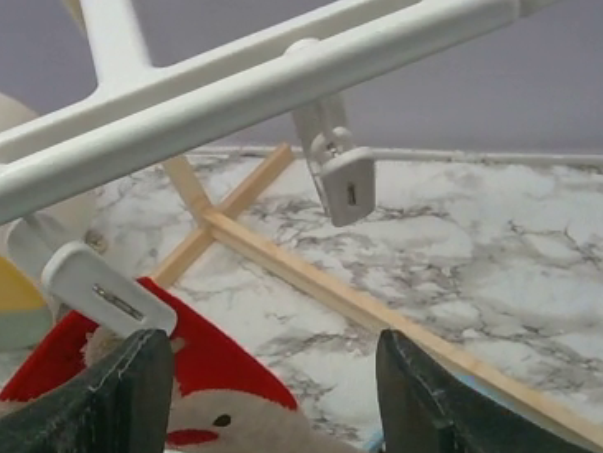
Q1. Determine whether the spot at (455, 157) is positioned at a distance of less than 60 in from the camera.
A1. yes

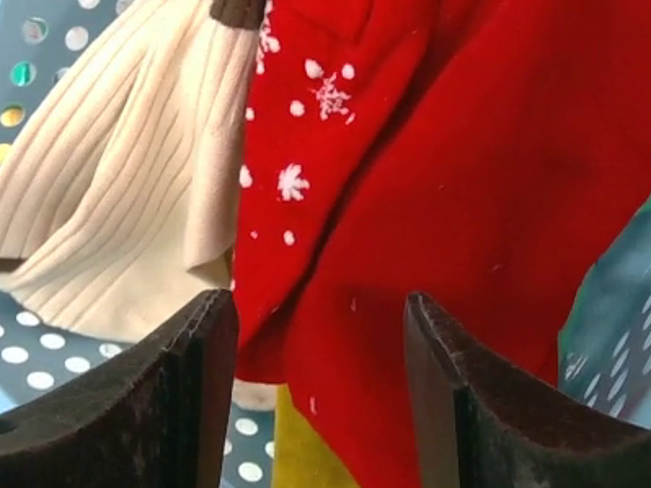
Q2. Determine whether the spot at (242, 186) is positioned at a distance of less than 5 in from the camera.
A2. no

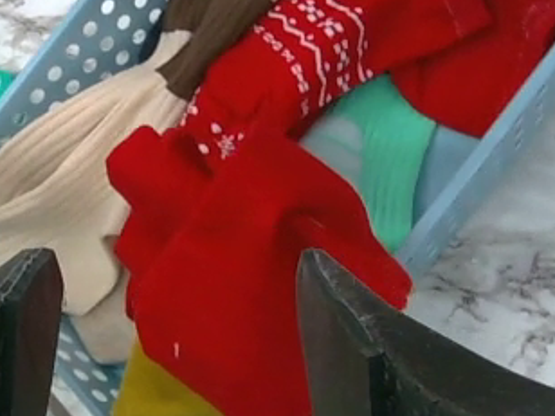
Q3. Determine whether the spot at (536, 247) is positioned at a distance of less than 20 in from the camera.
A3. yes

